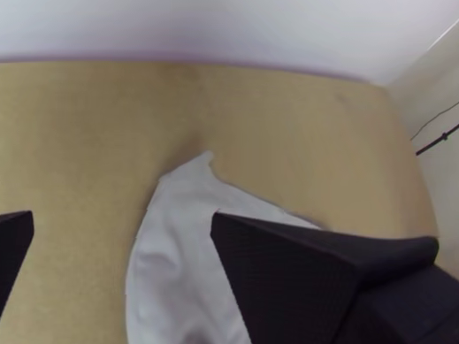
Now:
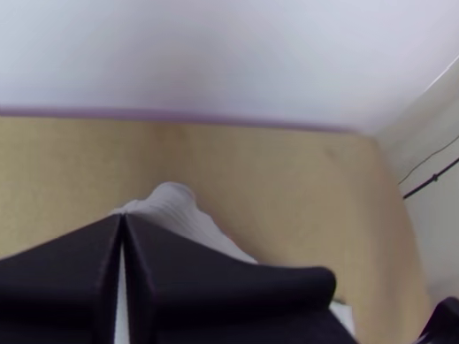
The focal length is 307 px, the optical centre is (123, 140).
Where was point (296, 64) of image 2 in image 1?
[304, 7]
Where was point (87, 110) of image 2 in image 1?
[95, 53]
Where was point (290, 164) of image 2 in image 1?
[301, 109]
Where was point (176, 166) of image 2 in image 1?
[188, 107]
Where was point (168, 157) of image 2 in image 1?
[180, 98]
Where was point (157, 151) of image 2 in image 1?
[169, 92]
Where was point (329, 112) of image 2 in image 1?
[337, 60]
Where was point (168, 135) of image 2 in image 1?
[178, 77]
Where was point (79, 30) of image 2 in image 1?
out of view
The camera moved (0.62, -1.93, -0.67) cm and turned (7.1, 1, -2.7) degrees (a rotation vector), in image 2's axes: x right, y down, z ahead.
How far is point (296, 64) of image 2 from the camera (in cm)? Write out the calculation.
Match in image 1: (304, 7)
Lens distortion: too large to triangulate
Depth ≈ 31.3 cm
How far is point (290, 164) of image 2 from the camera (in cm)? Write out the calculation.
Match in image 1: (301, 109)
Lens distortion: too large to triangulate
Depth ≈ 37.2 cm
